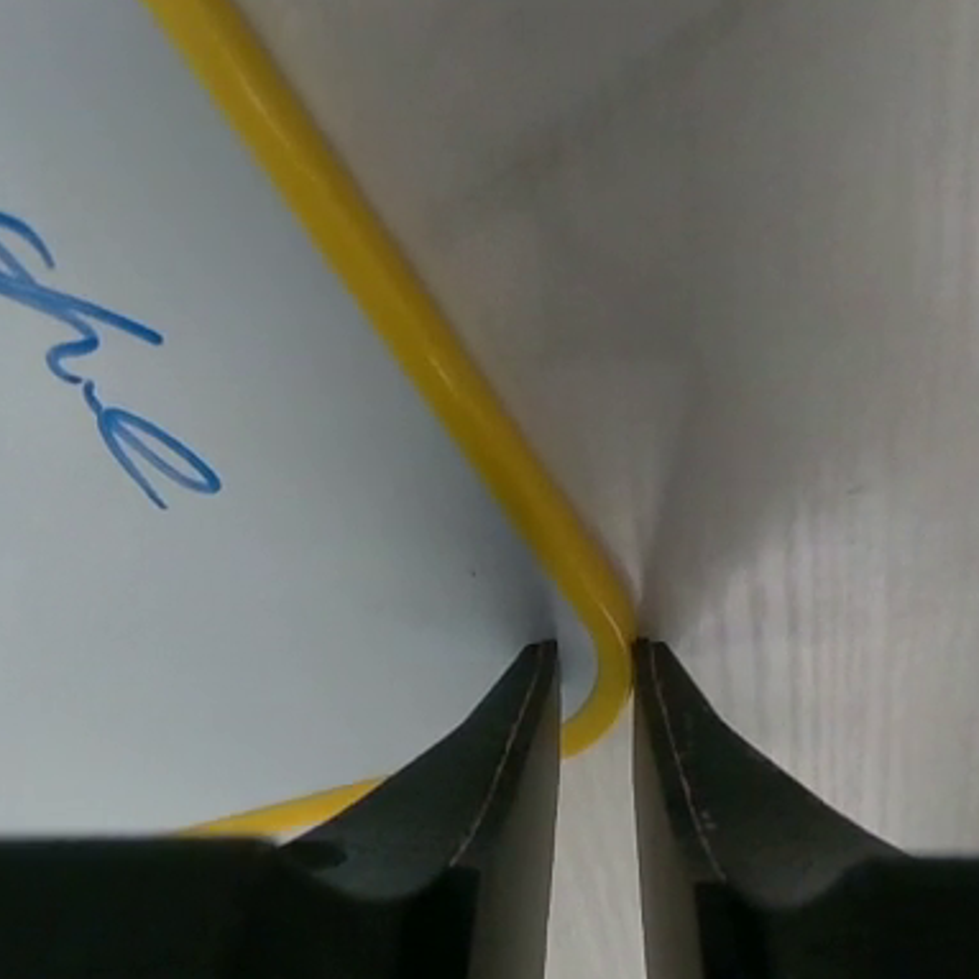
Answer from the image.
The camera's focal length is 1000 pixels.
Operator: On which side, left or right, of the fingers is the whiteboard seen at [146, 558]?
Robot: left
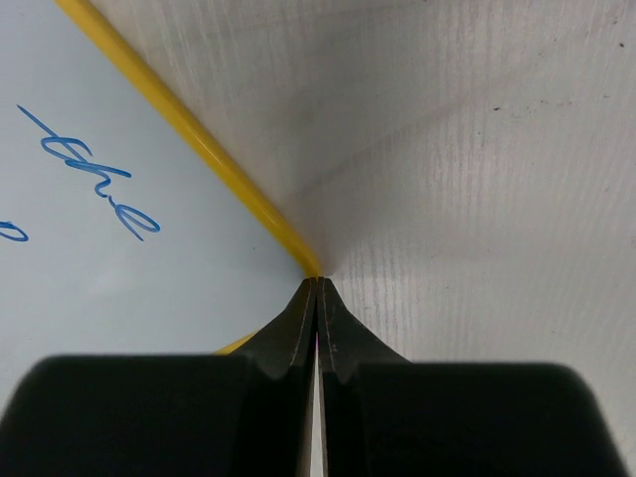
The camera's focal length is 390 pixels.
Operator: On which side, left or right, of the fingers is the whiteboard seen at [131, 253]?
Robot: left
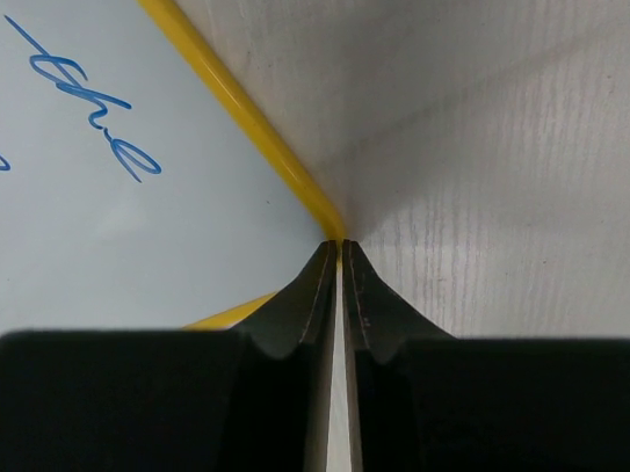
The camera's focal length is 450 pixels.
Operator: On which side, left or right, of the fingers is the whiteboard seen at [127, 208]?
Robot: left
